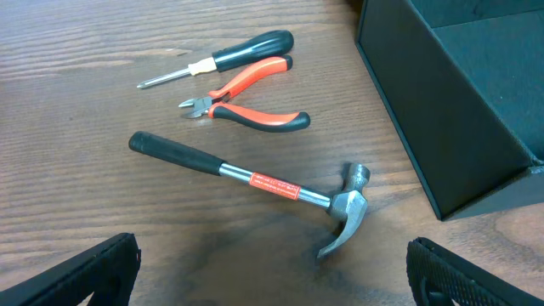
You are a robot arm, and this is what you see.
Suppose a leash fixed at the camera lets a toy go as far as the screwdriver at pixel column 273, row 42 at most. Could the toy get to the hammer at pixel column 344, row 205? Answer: yes
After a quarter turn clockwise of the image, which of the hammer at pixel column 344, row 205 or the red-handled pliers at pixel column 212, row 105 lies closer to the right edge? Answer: the red-handled pliers
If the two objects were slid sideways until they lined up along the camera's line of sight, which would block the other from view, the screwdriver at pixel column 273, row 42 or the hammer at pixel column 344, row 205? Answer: the hammer
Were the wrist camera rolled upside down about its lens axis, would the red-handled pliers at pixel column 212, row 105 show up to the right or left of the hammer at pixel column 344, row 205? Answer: right
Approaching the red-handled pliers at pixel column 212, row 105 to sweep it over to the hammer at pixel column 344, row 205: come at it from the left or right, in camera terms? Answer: left
